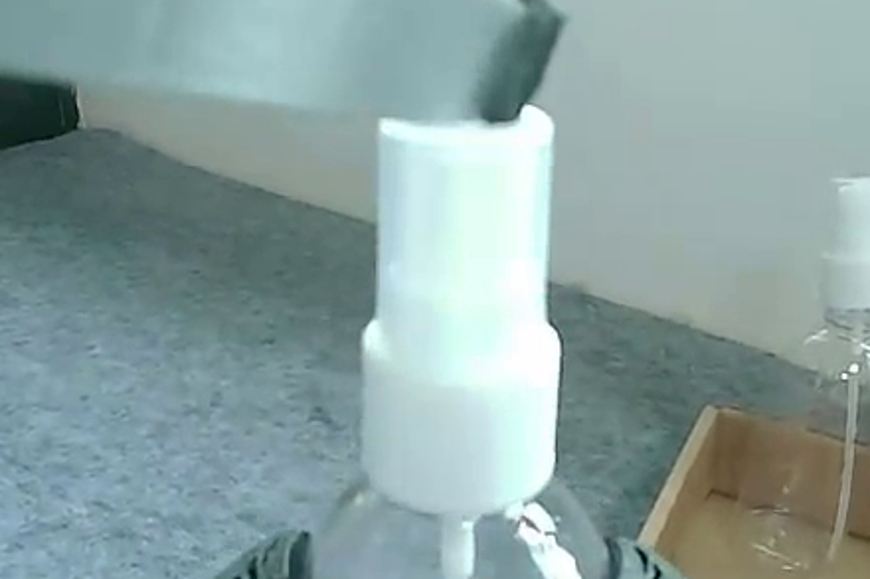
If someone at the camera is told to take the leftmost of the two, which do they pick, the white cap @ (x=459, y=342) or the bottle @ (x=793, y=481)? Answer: the white cap
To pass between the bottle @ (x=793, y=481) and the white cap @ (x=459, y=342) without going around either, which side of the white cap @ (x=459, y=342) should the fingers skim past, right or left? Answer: right
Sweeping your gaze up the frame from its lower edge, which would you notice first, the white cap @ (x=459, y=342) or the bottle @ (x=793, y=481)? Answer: the bottle
